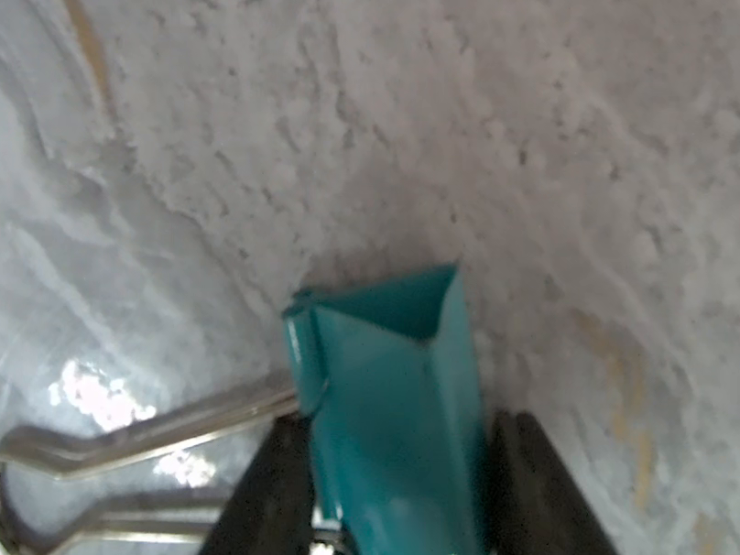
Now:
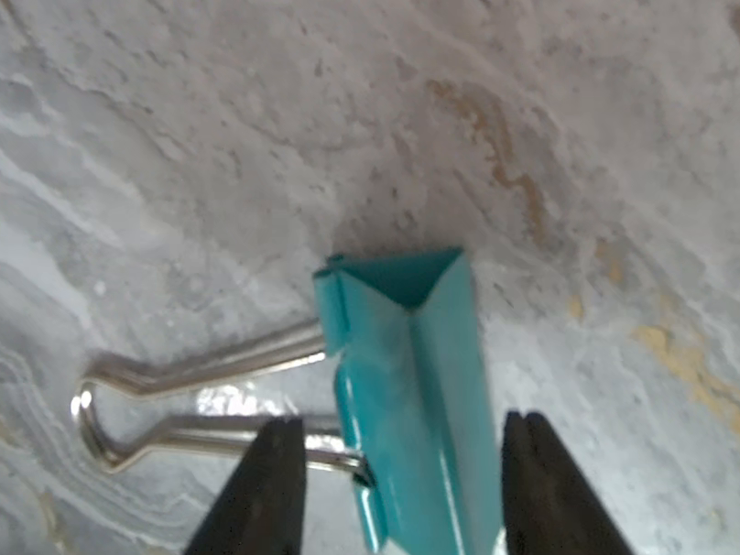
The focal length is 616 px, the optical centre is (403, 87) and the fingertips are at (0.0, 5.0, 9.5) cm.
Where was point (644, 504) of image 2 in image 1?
out of view
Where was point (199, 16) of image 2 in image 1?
[336, 168]
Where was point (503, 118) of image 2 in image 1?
[640, 368]
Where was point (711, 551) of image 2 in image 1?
out of view
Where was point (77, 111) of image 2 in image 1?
[154, 230]
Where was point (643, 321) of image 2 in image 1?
out of view
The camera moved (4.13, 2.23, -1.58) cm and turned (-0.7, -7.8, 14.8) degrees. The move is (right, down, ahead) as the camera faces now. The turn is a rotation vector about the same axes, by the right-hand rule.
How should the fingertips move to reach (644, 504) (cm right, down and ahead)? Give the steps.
Match in image 1: out of view, so can't triangulate
Depth ~ 11.4 cm
Right of the camera ~ 4.5 cm
Down from the camera ~ 7.2 cm
Offset = (right, down, depth) - fingertips = (4.5, 7.2, 11.4) - (0.0, 5.0, 9.5) = (4.5, 2.2, 1.9) cm
If I closed now, would that point be between the fingertips? no
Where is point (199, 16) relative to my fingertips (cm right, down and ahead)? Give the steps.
Match in image 1: (336, 168)
Lens distortion: small
Without the rotation = (336, 168) rotated by (0.7, 7.8, -14.8) degrees = (441, 164)
Disparity in x = 441 - 199 = 242 px
Pixels from centre = 441 - 403 = 38 px
Depth = (focal length * move right - pixels from centre * move ahead) / disparity = (616 * 4.13 - 38 * (-1.58)) / 242 = (2544.08 - (-60.04)) / 242 = 2604.12 / 242 = 10.8 cm
Right of the camera = (x - centre x) * depth / focal length = (199 - 403) * 10.8 / 616 = -3.6 cm
Down from the camera = (y - centre y) * depth / focal length = (16 - 87) * 10.8 / 616 = -1.2 cm
Offset = (right, down, depth) - fingertips = (-3.6, -1.2, 10.8) - (0.0, 5.0, 9.5) = (-3.6, -6.2, 1.3) cm
If I closed now, would that point be between the fingertips? no
